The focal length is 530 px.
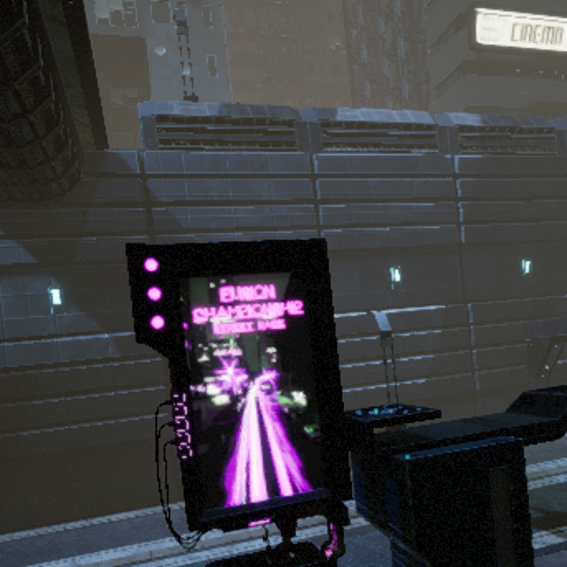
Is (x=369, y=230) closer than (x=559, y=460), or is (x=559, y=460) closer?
(x=559, y=460)

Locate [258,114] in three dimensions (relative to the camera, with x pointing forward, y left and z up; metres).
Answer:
(20.79, 0.83, 6.03)

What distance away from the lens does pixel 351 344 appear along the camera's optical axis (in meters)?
19.7

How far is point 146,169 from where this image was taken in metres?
18.9

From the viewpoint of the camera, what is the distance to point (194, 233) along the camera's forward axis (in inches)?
746

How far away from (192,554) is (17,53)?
11.3 metres

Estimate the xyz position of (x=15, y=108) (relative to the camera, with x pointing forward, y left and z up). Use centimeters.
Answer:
(1190, 542, 345)

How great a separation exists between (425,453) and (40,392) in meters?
14.6

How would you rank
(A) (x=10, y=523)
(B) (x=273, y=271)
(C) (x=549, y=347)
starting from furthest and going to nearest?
1. (C) (x=549, y=347)
2. (A) (x=10, y=523)
3. (B) (x=273, y=271)

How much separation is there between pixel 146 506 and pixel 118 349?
17.8 feet

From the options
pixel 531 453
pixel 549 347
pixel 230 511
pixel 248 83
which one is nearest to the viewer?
pixel 230 511

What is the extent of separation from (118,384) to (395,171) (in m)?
13.0

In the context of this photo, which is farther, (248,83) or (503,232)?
(248,83)

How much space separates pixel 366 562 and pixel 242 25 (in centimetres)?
6303

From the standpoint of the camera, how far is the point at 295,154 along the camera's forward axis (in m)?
20.2

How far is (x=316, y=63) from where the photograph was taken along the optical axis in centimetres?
6351

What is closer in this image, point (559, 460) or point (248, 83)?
point (559, 460)

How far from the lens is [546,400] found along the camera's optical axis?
276 inches

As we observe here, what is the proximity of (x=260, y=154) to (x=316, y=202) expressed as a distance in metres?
2.62

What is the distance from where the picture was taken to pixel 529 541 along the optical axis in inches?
227

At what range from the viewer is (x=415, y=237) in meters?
21.0

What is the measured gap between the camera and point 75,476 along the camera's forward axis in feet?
55.4

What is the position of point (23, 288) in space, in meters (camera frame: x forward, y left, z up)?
(17.50, 8.16, -0.29)
